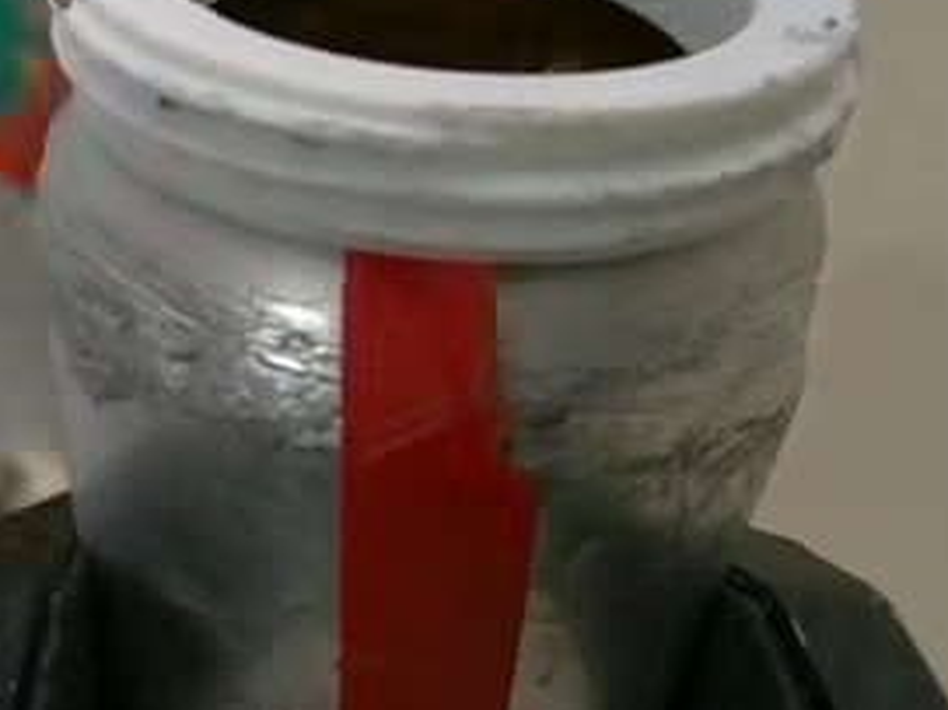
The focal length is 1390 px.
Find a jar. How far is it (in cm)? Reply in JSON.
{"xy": [432, 344], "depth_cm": 6.3}
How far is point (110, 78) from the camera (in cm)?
6.5
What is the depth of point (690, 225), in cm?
6.2
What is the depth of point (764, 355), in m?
0.07
